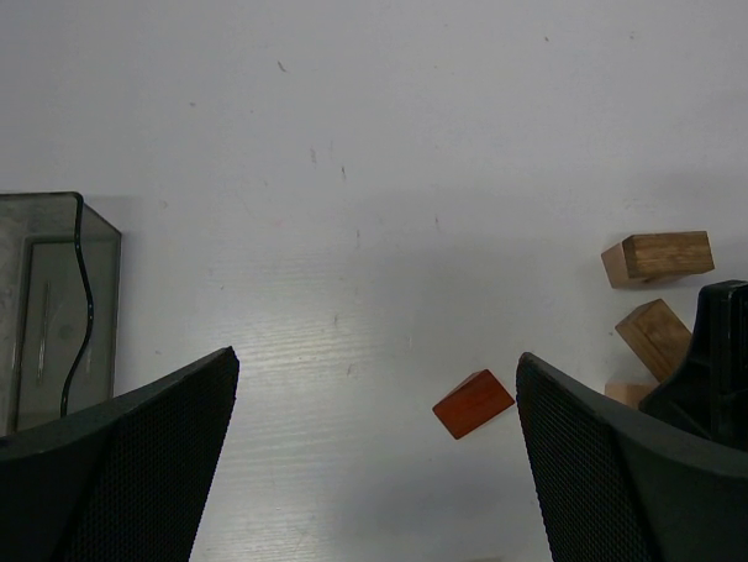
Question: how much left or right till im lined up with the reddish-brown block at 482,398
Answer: About 7 cm right.

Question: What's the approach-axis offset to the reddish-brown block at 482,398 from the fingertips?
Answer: The reddish-brown block at 482,398: 8 cm.

